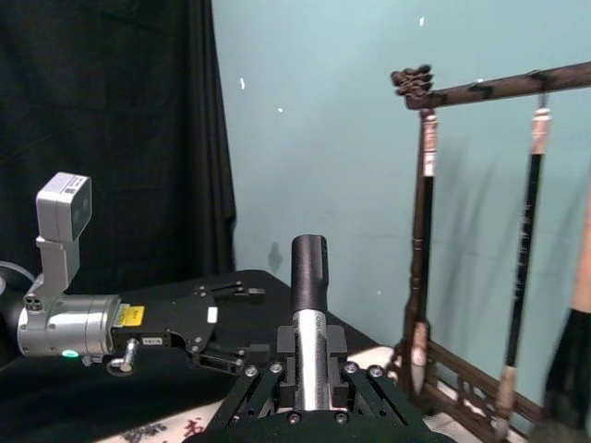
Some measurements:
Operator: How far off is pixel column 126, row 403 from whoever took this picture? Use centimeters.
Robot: roughly 42.8 centimeters
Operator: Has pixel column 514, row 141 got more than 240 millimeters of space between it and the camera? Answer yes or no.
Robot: yes
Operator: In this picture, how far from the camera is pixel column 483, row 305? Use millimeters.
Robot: roughly 411 millimeters
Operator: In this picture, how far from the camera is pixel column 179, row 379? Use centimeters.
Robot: roughly 47.0 centimeters
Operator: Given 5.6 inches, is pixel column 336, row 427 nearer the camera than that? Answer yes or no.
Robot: yes
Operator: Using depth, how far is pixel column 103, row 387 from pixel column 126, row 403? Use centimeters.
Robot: roughly 5.1 centimeters
